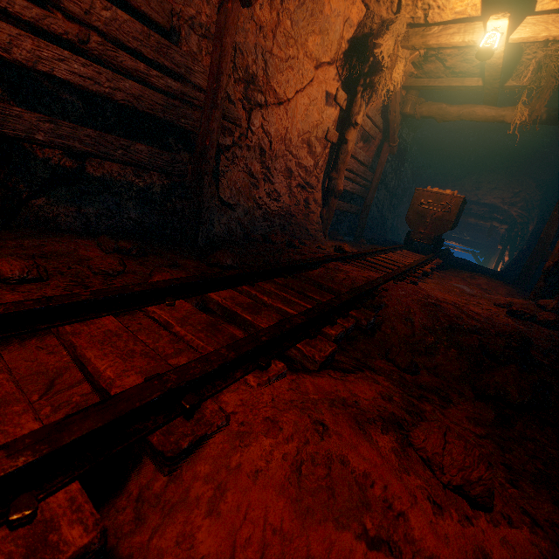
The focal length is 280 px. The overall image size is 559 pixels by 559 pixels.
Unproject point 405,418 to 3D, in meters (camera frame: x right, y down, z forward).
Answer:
(0.54, 0.59, 1.19)

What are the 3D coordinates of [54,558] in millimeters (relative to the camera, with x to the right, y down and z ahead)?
(-435, 540, 541)

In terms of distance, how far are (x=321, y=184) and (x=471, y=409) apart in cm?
555

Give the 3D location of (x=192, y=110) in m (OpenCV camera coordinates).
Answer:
(-1.03, -1.99, 3.30)

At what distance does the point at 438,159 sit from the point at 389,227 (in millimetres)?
4042

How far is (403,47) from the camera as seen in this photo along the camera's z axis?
551cm

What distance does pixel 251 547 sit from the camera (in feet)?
2.20

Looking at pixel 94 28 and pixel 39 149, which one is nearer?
pixel 94 28

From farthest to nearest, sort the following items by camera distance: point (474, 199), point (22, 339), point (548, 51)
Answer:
point (474, 199) > point (548, 51) > point (22, 339)

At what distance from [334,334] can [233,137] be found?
3.70 meters

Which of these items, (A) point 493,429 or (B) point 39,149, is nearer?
(A) point 493,429

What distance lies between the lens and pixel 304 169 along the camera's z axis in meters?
5.97

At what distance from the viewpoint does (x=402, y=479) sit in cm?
91

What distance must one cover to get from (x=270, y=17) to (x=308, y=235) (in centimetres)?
372

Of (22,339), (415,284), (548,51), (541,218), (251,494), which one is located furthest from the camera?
(541,218)

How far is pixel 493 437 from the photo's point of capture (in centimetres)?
140

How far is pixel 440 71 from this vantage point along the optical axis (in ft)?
21.6

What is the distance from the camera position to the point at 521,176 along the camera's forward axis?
11.1m

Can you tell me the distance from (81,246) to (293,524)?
2.62 metres

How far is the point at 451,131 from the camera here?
1038 centimetres

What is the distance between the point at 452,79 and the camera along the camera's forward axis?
6.59 m

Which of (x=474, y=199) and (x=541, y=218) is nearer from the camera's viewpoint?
(x=541, y=218)

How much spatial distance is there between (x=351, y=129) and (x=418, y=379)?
559cm
